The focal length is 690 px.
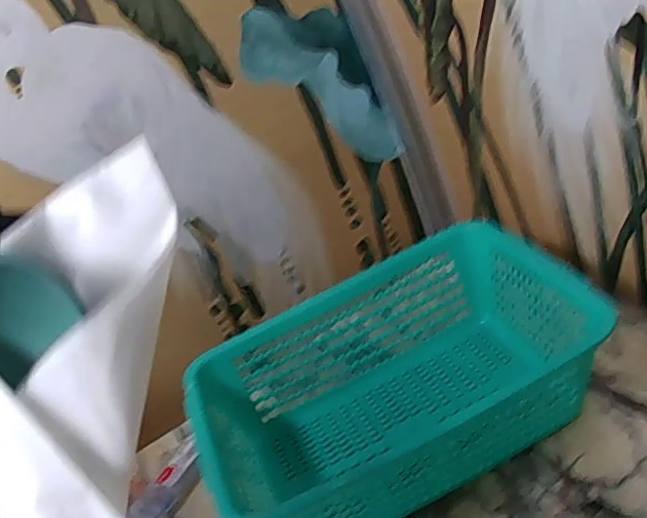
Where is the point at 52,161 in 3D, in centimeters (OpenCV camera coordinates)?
(-29.0, -10.9, 70.5)

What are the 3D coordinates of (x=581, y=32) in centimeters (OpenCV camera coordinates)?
(24.2, -20.7, 57.1)

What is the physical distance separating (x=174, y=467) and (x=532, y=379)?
394 millimetres

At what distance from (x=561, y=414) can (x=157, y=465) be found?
0.427m

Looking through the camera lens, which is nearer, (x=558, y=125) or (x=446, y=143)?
(x=558, y=125)

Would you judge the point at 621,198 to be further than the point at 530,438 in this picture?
Yes

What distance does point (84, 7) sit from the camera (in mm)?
681

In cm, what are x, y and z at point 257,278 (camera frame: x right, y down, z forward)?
(-8.2, 2.4, 86.2)

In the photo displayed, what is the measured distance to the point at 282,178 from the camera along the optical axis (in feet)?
2.773

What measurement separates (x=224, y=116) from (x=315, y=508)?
0.475 metres

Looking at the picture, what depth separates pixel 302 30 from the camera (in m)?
0.811

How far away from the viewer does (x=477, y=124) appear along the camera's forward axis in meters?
0.794

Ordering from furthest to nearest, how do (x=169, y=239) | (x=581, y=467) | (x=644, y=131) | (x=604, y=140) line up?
(x=604, y=140) > (x=644, y=131) > (x=581, y=467) > (x=169, y=239)

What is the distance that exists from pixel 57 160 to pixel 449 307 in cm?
45.1

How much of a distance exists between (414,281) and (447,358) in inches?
3.41

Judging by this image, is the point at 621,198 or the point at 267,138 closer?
the point at 621,198

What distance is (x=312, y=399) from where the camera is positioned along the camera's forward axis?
2.355 feet

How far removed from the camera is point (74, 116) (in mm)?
706

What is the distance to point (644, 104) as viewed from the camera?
1.814 feet

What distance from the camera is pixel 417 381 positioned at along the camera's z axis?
2.273ft

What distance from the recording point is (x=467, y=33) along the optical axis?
71.2cm

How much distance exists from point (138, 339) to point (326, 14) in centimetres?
73.0

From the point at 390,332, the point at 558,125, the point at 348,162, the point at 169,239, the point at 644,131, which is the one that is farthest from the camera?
the point at 348,162
